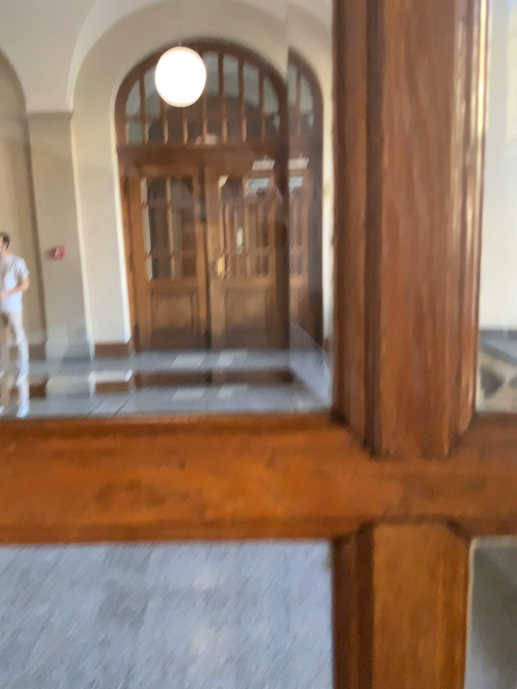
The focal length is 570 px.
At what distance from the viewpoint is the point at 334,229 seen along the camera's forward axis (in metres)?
0.26

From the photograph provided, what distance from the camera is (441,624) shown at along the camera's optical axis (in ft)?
0.84

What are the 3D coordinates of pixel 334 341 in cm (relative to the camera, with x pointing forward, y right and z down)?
(27, 4, 0)

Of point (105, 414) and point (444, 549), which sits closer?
point (444, 549)

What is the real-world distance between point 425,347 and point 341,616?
0.14 m

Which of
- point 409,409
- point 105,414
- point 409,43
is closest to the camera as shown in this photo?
point 409,43

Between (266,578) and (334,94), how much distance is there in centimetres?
247

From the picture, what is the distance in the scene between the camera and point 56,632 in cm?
232

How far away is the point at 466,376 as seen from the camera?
264mm

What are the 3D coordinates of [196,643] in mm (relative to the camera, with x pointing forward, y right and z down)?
(2205, -236, 1188)

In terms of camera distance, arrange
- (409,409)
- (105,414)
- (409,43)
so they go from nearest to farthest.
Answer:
(409,43) → (409,409) → (105,414)

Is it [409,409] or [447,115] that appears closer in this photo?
[447,115]

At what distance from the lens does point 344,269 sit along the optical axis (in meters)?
0.26

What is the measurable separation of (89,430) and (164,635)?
2.29 metres

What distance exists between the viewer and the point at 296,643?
2.17 metres

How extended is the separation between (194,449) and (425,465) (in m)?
0.11

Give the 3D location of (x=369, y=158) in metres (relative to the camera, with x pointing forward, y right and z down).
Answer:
(0.25, 0.05, -0.08)

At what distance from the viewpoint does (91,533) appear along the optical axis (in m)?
0.27

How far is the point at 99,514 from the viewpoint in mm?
268

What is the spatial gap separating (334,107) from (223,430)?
155mm

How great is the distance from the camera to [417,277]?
0.82 ft

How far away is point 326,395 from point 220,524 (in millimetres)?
92
